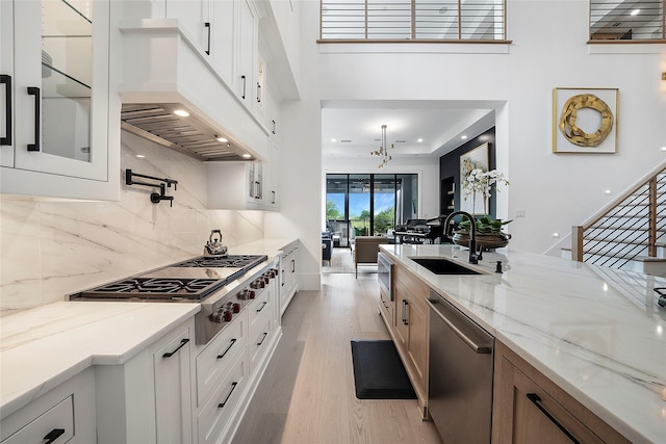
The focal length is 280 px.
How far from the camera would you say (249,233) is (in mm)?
3750

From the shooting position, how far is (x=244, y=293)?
5.25 ft

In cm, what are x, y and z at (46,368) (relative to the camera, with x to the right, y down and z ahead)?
(-65, 33, 65)

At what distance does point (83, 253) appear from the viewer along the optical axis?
50.1 inches

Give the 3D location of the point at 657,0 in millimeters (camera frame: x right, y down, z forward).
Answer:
(5396, -3690, 4711)

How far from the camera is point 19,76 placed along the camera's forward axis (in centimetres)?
72

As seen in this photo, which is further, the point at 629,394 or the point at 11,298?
the point at 11,298

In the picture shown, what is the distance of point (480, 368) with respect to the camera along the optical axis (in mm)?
1002

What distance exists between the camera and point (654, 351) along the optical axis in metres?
0.70

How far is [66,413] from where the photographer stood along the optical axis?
676mm

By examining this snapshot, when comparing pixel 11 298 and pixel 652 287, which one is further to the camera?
pixel 652 287

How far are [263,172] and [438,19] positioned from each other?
5.02 m

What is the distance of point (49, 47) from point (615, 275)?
2.66 meters

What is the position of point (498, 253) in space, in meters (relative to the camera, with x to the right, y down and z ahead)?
(1.51, 0.28, 2.57)

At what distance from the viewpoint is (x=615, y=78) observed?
4.55m

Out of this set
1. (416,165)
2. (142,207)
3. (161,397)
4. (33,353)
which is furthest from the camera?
(416,165)

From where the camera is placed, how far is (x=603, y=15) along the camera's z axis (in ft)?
16.0

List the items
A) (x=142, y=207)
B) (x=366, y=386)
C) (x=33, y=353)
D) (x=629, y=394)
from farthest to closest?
(x=366, y=386) > (x=142, y=207) > (x=33, y=353) > (x=629, y=394)

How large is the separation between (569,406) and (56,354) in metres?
1.23

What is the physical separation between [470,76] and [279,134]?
322cm

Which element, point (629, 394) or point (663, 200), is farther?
point (663, 200)

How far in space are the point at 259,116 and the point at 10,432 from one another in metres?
2.28

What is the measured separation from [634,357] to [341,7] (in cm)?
620
